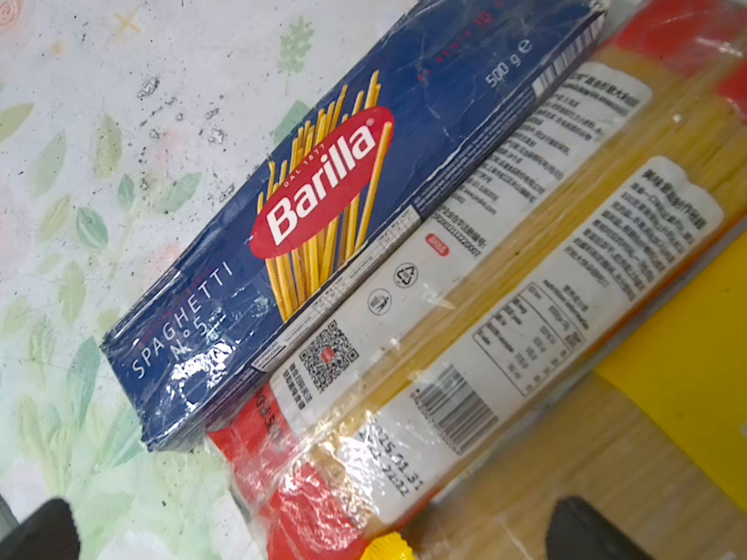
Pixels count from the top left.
Input: Pretend the robot grabs the dark blue Barilla box located at (353, 188) and brings it to the red-ended bag located at (531, 240). Does the gripper carry it left or right in the frame?
Output: Right.
Input: If we drive the gripper forward 0.06m, do the fingertips stop short of the point where they'd be even with the dark blue Barilla box located at (353, 188)? Write 1 for yes and 0 for no.
Output: 1
